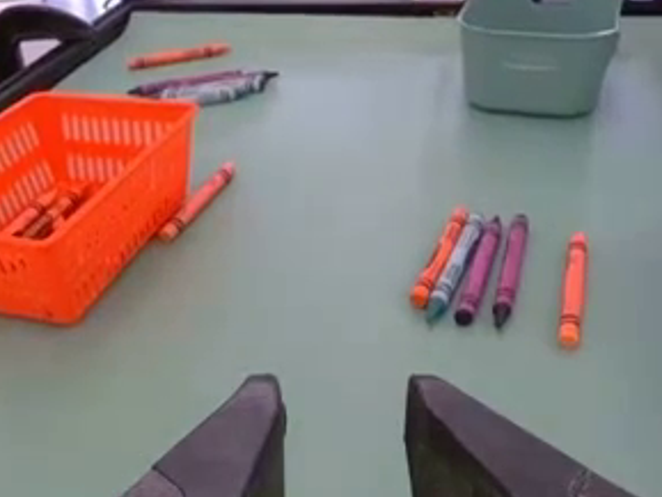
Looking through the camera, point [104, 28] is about 0.686 m away.
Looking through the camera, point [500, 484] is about 0.072 m away.
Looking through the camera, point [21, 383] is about 0.305 m away.
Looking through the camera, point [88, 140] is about 0.435 m away.
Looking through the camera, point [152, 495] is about 0.067 m away.
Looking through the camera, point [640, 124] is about 0.488 m away.
